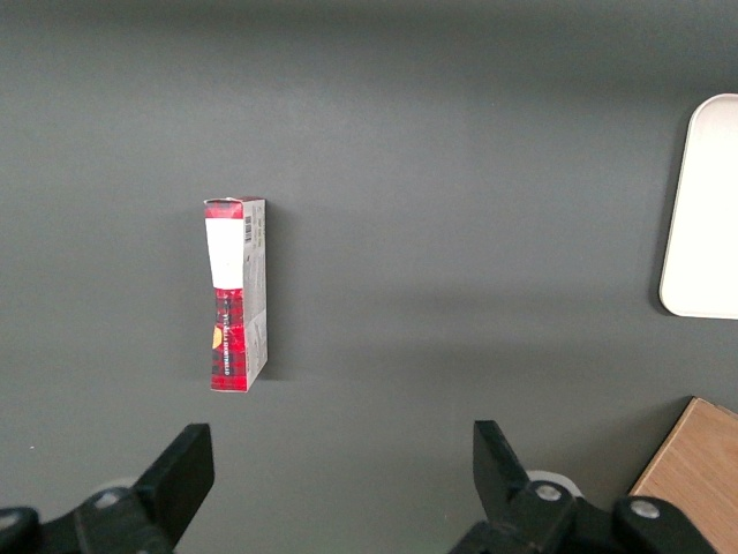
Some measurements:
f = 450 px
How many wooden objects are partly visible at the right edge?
One
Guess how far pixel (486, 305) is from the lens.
The depth is 0.545 m.
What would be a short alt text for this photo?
Plaid-patterned box on a grey surface near black grippers
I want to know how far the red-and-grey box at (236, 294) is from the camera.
Around 0.445 m.
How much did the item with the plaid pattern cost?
The photo doesn't show its price.
